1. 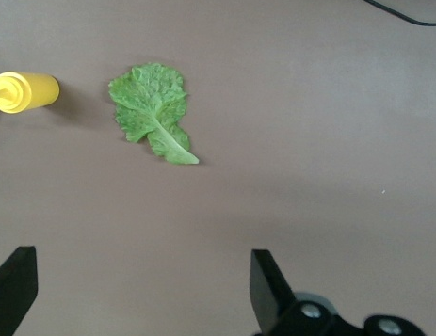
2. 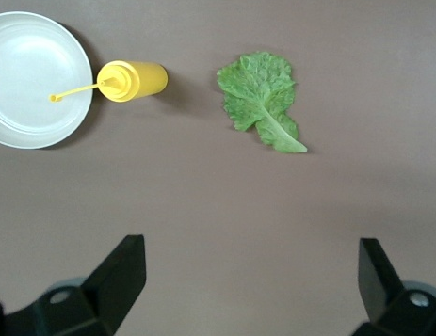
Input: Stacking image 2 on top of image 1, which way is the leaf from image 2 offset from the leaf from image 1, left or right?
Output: right
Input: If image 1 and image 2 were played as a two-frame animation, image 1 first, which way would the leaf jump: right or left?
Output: right
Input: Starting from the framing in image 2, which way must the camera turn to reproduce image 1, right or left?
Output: right
